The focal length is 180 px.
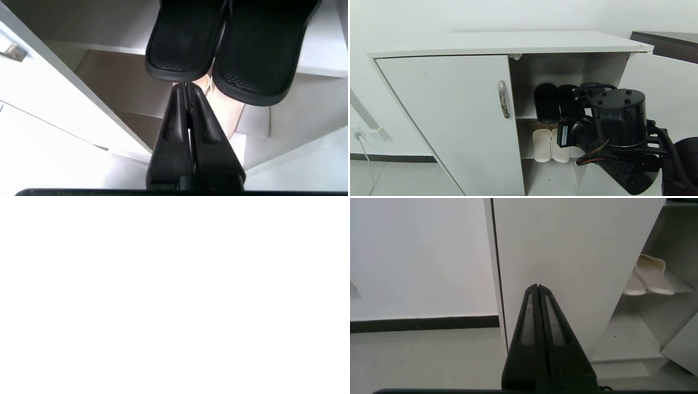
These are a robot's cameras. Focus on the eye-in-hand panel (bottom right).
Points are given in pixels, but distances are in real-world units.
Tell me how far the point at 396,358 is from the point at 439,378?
22.1 centimetres

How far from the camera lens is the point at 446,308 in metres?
0.756

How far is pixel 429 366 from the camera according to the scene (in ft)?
2.306

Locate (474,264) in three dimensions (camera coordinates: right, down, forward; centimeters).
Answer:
(-17.3, -12.1, 62.9)

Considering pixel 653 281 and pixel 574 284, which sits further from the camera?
pixel 653 281

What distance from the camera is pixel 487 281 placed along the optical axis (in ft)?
2.230

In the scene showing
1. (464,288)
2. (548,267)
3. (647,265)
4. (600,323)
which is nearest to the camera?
(548,267)

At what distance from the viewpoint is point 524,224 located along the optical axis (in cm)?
26.2

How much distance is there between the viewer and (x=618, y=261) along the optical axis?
12.66 inches

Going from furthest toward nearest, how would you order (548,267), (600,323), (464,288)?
(464,288) > (600,323) > (548,267)

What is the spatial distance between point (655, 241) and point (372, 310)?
1118 millimetres

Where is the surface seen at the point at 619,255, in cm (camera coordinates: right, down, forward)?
(16.9, -7.6, 31.3)

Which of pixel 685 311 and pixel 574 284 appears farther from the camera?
pixel 685 311

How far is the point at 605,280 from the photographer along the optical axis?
0.348 m

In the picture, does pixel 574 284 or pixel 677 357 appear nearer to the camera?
pixel 574 284

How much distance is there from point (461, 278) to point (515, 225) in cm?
45.8

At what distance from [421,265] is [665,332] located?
0.848 m

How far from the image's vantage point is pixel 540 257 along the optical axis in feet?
0.986

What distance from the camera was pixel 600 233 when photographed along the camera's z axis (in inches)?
11.16

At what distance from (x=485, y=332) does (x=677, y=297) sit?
0.706 m

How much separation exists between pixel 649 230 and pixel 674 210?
376 millimetres

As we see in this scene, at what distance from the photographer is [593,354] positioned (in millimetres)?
530

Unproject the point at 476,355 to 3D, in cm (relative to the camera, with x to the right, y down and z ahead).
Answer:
(-19.1, 23.3, 73.2)
